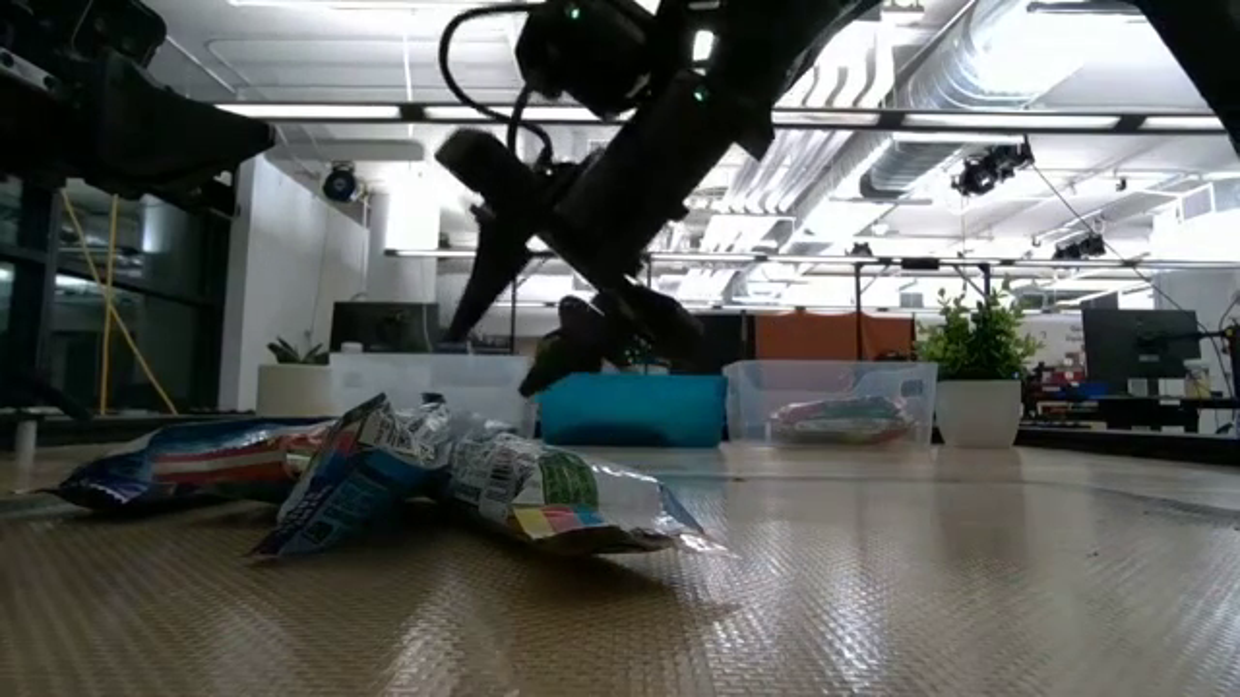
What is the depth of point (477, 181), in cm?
30.6
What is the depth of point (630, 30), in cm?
35.4
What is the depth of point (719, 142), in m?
0.36
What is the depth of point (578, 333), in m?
0.39
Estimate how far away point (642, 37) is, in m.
0.35
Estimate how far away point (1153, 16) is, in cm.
39.7
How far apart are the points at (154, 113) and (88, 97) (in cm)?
2.7
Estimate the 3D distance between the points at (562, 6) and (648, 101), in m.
0.07
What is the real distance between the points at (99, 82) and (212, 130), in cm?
5.0
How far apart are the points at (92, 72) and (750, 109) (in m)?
0.34
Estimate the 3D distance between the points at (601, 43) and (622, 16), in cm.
2.5
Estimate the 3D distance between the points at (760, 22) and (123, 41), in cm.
35.9
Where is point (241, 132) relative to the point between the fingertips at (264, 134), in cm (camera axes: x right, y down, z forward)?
-0.9, 0.1, -0.7
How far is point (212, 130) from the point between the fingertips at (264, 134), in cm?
2.4
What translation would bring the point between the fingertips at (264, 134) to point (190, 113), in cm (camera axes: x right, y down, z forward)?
-3.2, -0.7, -1.3
